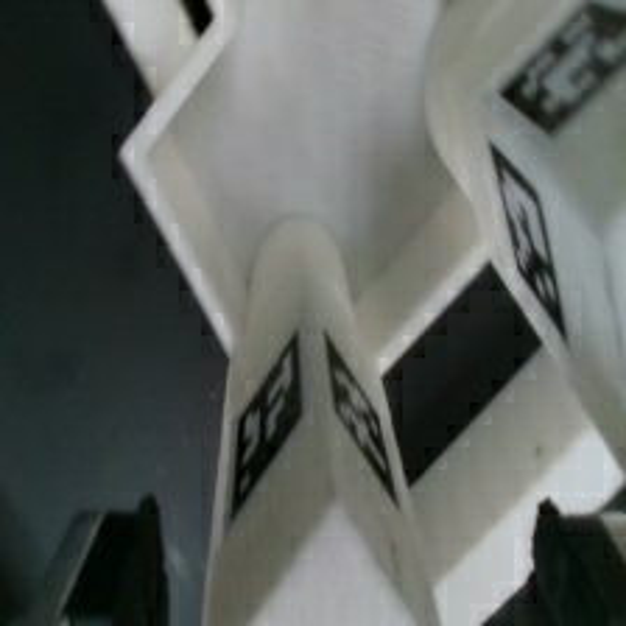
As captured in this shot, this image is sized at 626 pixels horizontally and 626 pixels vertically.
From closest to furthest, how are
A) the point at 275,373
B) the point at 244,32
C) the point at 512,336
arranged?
the point at 275,373 < the point at 244,32 < the point at 512,336

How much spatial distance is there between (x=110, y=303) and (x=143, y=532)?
0.084 meters

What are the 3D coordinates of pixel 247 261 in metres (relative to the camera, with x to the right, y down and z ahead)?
(-0.023, -0.009, 0.145)

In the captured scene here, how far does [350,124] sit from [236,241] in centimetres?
4.2

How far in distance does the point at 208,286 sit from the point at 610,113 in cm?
9.2

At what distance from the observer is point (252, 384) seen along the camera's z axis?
10.7 centimetres

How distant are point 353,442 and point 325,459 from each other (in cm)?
1.4

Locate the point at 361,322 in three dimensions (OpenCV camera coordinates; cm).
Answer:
(1.4, 0.3, 14.3)

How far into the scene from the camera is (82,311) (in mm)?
148

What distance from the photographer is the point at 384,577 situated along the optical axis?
0.222 feet

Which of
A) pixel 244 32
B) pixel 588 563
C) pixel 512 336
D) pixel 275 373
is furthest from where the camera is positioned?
pixel 512 336

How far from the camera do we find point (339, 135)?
138 mm

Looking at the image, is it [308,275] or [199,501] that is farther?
[199,501]

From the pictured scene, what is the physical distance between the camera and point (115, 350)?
0.500 feet

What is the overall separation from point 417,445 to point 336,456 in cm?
10.7

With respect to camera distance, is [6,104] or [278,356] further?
[6,104]

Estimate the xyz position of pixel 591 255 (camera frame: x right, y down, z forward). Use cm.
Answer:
(3.9, -0.4, 6.2)

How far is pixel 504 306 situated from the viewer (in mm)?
161

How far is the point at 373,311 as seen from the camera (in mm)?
142

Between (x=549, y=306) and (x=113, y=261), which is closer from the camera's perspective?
(x=549, y=306)

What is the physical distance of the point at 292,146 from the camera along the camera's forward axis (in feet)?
0.452

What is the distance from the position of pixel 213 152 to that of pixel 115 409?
0.066 m

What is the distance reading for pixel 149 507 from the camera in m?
0.081
